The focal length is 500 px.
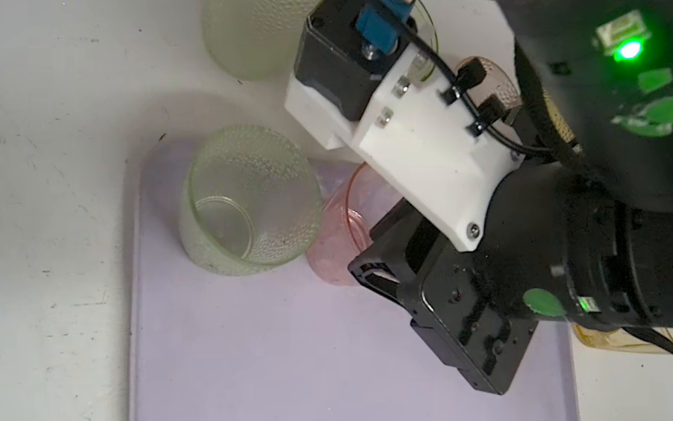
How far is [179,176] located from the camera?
1.095ft

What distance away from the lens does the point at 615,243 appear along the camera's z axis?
154 millimetres

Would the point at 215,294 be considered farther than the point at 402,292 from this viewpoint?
Yes

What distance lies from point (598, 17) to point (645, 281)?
83mm

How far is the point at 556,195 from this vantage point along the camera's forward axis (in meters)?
0.17

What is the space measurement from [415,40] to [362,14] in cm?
1.9

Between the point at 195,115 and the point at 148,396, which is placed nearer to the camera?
the point at 148,396

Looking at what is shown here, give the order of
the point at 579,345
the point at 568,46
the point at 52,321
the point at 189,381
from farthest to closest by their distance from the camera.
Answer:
the point at 579,345, the point at 189,381, the point at 52,321, the point at 568,46

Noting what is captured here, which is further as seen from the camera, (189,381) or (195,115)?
(195,115)

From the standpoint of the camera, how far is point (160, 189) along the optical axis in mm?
326

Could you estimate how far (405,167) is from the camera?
0.615 feet

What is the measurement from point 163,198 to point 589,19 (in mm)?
274

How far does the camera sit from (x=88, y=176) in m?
0.31

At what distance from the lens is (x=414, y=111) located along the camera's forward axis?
18.3cm

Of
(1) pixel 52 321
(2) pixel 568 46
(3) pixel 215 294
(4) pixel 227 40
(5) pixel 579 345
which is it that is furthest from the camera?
(5) pixel 579 345

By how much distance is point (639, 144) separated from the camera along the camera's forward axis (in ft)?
0.37

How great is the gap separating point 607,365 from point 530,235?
40.2 centimetres

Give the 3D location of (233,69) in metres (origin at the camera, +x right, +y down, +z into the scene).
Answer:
(-0.072, -0.088, 0.369)

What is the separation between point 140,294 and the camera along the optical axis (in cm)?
30.1

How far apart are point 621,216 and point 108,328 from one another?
0.874 feet

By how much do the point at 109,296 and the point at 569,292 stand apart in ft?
0.82

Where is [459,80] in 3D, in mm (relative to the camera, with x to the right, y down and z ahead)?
(41, -39, 176)

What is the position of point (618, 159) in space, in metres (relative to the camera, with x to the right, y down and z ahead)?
(0.066, -0.010, 0.121)
